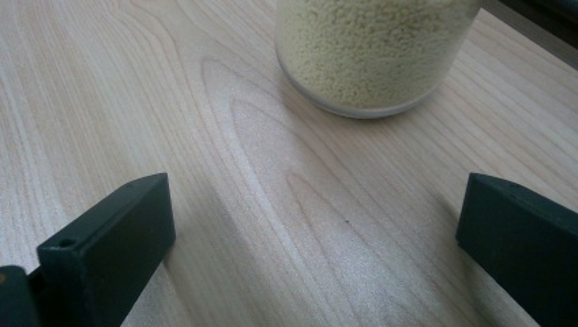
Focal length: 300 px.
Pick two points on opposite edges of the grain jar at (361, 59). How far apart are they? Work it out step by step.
True size ≈ 4.8 cm
Edges: (278, 59), (453, 59)
Apparent size = 453 − 278 = 175 px
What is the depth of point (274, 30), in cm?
11.3
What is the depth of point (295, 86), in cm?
9.3
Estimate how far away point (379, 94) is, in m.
0.080
